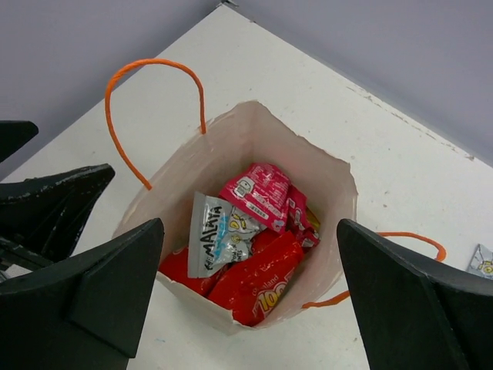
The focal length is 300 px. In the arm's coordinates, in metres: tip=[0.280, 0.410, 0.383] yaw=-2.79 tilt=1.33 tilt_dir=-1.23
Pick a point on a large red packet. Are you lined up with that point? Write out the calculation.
Large red packet: at (249, 289)
Spot straight below the gripper: (244, 289)
Gap right in the image ≈ 0.005 m
Gap up in the image ≈ 0.000 m
Image right, in the arm's axes = (cos(yaw), sin(yaw)) = (cos(-2.79), sin(-2.79)) = (-0.939, -0.344)
Image up, in the arm's axes = (-sin(yaw), cos(yaw)) = (0.344, -0.939)
Move = gap right × image right + gap up × image up = 0.005 × (-0.939, -0.344) + 0.000 × (0.344, -0.939) = (-0.005, -0.002) m
New position = tip + move = (0.280, 0.410) + (-0.005, -0.002) = (0.275, 0.408) m
Distance to move = √((-0.005)² + (-0.002)²) = 0.005 m
Lined up (within 0.02 m)? 0.005 < 0.02, so yes
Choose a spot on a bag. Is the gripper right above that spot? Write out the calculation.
Bag: at (245, 135)
Spot straight below the gripper: (244, 289)
Gap right in the image ≈ -0.002 m
Gap up in the image ≈ 0.163 m
Image right, in the arm's axes = (cos(yaw), sin(yaw)) = (cos(-2.79), sin(-2.79)) = (-0.939, -0.344)
Image up, in the arm's axes = (-sin(yaw), cos(yaw)) = (0.344, -0.939)
Move = gap right × image right + gap up × image up = -0.002 × (-0.939, -0.344) + 0.163 × (0.344, -0.939) = (0.058, -0.152) m
New position = tip + move = (0.280, 0.410) + (0.058, -0.152) = (0.338, 0.258) m
Distance to move = √(0.058² + (-0.152)²) = 0.163 m
Lined up (within 0.02 m)? 0.163 ≥ 0.02, so no
